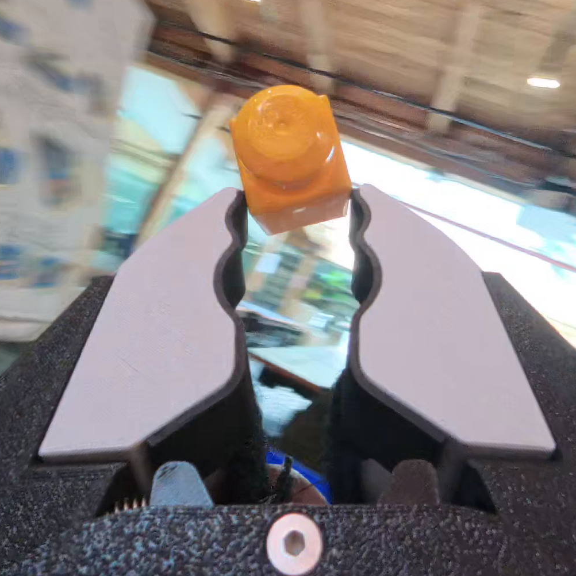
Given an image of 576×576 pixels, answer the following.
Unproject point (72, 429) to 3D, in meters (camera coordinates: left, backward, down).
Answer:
(0.030, -0.070, 0.019)

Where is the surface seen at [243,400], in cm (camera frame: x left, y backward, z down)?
(0.7, -7.8, 1.7)

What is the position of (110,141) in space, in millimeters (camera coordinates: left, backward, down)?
(225, -573, -191)

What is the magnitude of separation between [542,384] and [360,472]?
0.14 meters

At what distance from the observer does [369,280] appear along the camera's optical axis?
3.72 inches

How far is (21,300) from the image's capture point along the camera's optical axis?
0.50m

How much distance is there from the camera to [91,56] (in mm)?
513

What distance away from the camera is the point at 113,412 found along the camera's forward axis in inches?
2.81

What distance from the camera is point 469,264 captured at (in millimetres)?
94

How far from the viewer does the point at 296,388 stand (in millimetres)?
2112

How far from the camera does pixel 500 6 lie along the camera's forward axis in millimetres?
2903

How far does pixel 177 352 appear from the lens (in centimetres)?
8.0

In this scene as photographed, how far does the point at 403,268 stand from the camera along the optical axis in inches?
3.72
